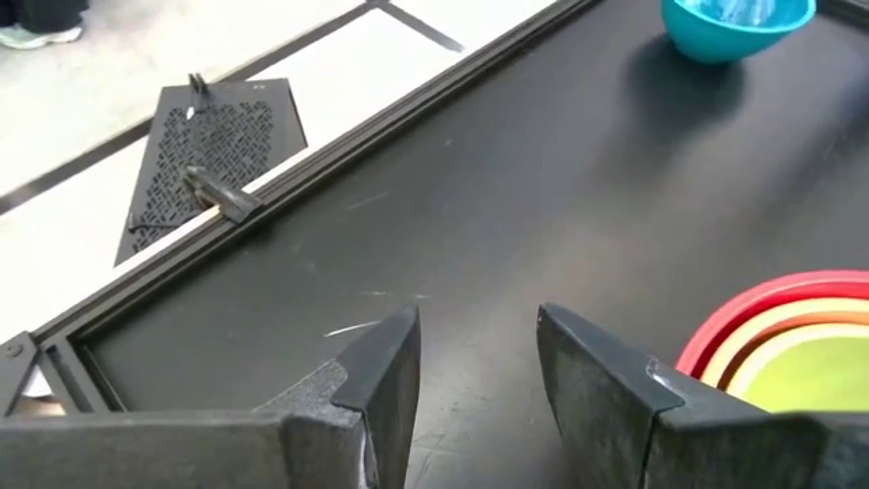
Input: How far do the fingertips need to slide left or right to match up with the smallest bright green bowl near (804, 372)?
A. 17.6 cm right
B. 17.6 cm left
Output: A. 17.6 cm right
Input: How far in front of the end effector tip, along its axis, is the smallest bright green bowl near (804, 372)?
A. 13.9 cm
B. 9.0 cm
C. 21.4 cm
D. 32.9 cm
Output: B. 9.0 cm
